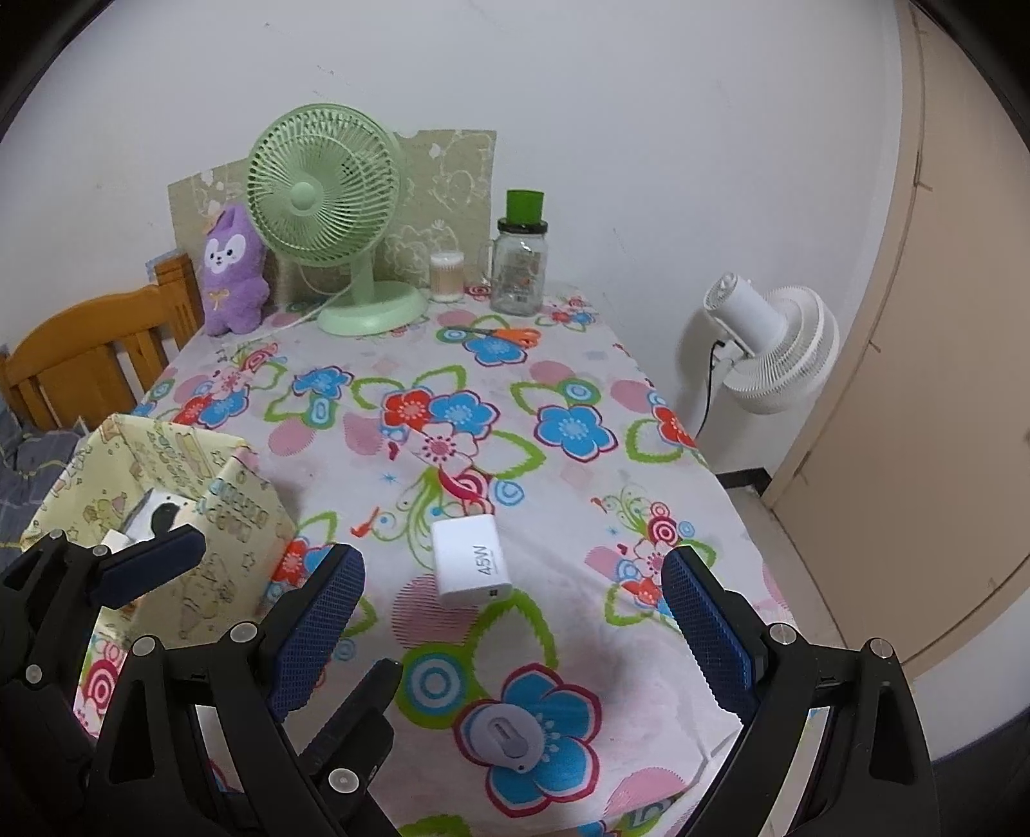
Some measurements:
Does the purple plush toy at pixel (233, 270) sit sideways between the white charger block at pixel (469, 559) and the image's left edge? yes
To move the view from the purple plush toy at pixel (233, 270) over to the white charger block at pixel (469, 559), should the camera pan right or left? right
